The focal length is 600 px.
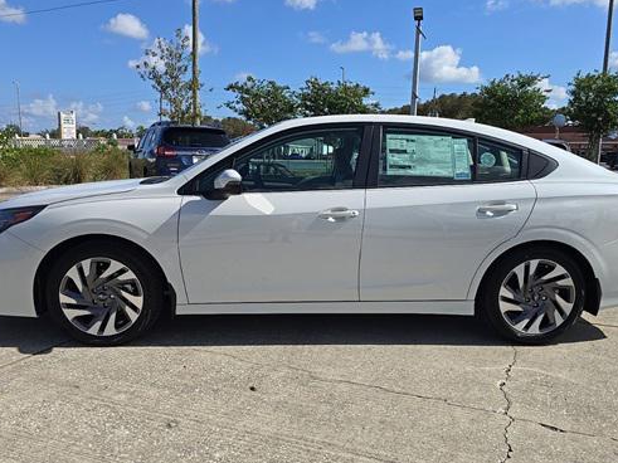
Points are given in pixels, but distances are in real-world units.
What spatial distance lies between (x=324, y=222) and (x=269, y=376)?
107 cm

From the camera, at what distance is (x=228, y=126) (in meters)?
43.7

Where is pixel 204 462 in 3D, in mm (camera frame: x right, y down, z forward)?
(-478, 1056, 2715)

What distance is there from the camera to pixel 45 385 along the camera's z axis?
3520mm

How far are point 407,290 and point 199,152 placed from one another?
7.86 metres

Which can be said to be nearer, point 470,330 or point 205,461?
point 205,461

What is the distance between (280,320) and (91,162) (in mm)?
15453

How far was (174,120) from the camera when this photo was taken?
28273mm

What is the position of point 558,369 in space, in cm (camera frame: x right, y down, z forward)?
(162, 90, 384)

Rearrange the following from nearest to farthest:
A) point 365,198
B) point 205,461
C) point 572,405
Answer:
point 205,461
point 572,405
point 365,198

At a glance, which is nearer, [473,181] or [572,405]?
[572,405]

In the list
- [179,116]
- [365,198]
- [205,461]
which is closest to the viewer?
[205,461]

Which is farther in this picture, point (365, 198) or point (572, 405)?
point (365, 198)

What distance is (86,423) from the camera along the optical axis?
3075 mm

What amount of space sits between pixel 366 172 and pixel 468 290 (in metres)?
1.08

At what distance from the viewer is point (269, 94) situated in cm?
3227

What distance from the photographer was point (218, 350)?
410 centimetres

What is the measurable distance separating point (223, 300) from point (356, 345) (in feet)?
3.25

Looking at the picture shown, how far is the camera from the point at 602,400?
3.38 meters

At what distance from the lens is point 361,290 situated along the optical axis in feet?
13.5

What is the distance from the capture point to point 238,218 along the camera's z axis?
158 inches

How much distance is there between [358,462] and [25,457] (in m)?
1.53

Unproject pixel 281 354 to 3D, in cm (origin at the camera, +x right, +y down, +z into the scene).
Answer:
(-19, 83, 404)
